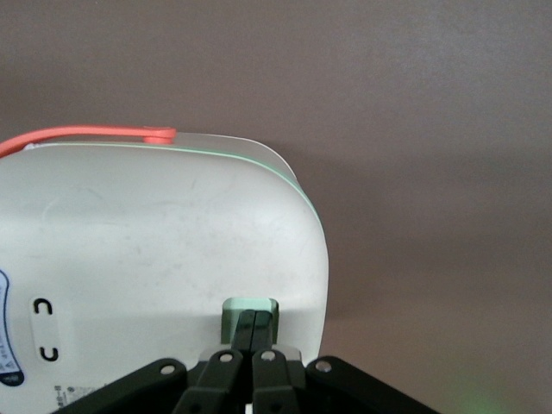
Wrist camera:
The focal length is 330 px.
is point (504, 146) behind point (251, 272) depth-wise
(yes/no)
yes
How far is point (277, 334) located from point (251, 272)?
roughly 3.4 centimetres
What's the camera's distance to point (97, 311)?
roughly 14.3 centimetres
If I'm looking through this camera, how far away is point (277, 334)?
roughly 15.5 centimetres
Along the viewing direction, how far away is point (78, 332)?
roughly 14.5 centimetres
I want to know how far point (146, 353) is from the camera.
roughly 15.1 centimetres
